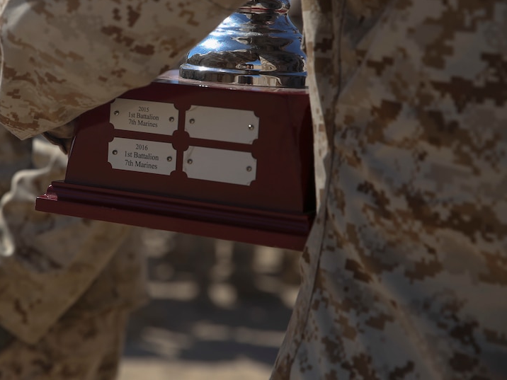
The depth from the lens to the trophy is 130 cm.
